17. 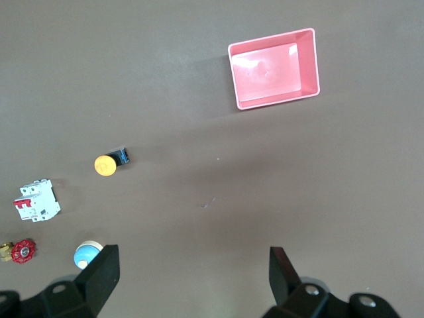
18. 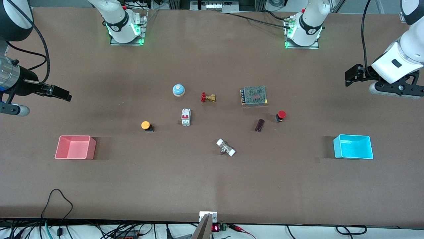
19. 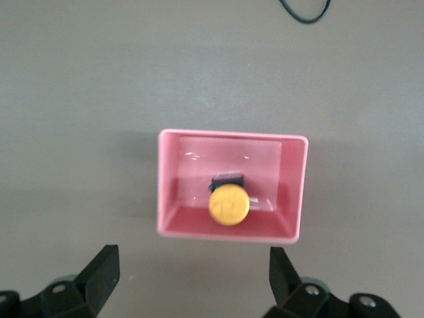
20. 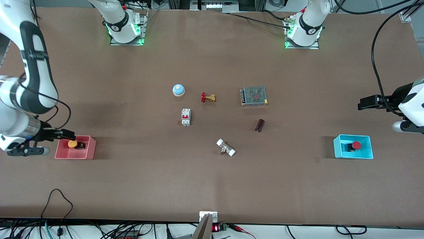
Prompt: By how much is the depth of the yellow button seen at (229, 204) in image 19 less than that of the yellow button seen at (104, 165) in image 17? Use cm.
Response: 22.1 cm.

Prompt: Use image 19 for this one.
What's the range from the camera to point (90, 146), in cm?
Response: 32.3 cm.

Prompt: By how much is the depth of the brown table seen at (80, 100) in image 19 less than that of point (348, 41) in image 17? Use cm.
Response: 16.9 cm.

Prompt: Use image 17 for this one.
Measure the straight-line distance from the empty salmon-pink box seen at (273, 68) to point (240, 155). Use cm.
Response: 18.4 cm.

